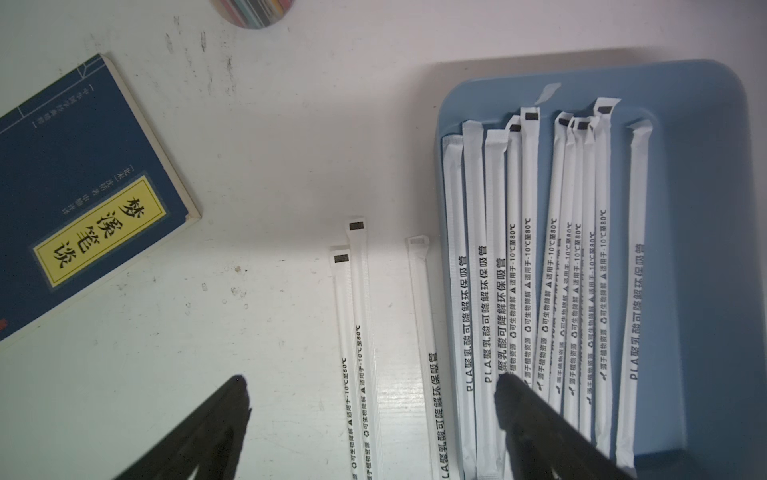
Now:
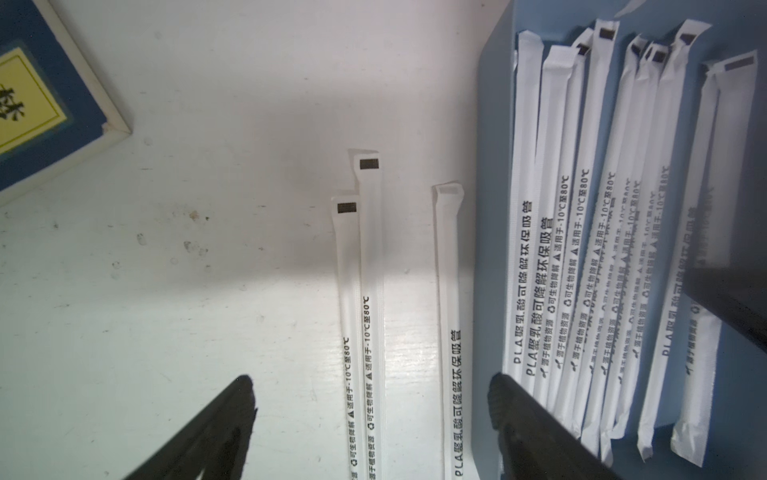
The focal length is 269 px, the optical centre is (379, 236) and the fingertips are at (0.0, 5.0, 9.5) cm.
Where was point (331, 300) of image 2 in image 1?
[332, 328]
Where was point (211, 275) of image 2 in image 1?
[248, 311]
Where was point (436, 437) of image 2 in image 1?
[424, 448]
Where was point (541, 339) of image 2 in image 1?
[507, 360]
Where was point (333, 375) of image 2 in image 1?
[336, 389]
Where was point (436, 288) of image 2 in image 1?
[415, 318]
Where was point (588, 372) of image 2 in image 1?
[556, 392]
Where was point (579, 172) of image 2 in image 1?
[523, 221]
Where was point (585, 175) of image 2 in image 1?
[527, 223]
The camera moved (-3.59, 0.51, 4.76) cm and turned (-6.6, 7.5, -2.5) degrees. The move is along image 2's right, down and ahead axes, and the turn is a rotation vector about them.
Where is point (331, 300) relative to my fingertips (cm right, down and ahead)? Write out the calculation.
In image 1: (332, 328)
Lens distortion: small
With the camera's turn undone = (332, 328) rotated by (6.6, -7.5, 2.5) degrees = (293, 294)
Disparity in x = 293 − 331 = -38 px
Pixels from centre = 293 − 379 = -86 px
Depth = (focal length × move right − pixels from centre × move ahead) ÷ disparity = (269 × (-3.59) − (-86) × 4.76) ÷ (-38) = (-965.71 − (-409.36)) ÷ (-38) = -556.35 ÷ (-38) = 14.6 cm
Right of the camera ≈ -2.6 cm
Down from the camera ≈ 3.3 cm
From the fingertips = (right, down, depth) − fingertips = (-2.6, 3.3, 14.6) − (0.0, 5.0, 9.5) = (-2.6, -1.7, 5.1) cm
Between the fingers? no
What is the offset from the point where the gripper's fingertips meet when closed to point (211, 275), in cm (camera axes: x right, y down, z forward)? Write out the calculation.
In image 1: (248, 311)
Lens distortion: small
With the camera's turn undone = (248, 311) rotated by (6.6, -7.5, 2.5) degrees = (202, 276)
Disparity in x = 202 − 211 = -9 px, too small to triangulate
Depth ≈ 14.0 cm
Right of the camera = (x − centre x) × depth ÷ focal length = (211 − 379) × 14.0 ÷ 269 = -8.7 cm
Down from the camera = (y − centre y) × depth ÷ focal length = (275 − 236) × 14.0 ÷ 269 = 2.0 cm
From the fingertips = (right, down, depth) − fingertips = (-8.7, 2.0, 14.0) − (0.0, 5.0, 9.5) = (-8.7, -3.0, 4.5) cm
Between the fingers? no
